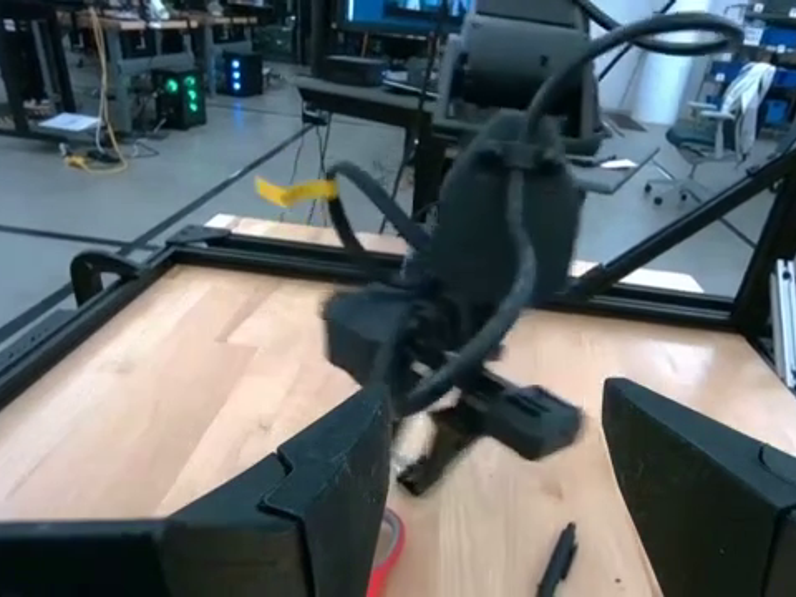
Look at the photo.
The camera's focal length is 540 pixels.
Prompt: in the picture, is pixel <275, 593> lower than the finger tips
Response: Yes.

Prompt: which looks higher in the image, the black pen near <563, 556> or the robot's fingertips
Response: In the image, the robot's fingertips appear higher than the black pen near <563, 556>.

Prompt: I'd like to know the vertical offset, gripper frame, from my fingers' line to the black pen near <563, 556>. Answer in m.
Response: About 0.220 m down.

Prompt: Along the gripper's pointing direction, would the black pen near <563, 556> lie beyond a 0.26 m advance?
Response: no

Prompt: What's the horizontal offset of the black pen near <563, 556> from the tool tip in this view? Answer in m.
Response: Looks like 0.067 m to the right.

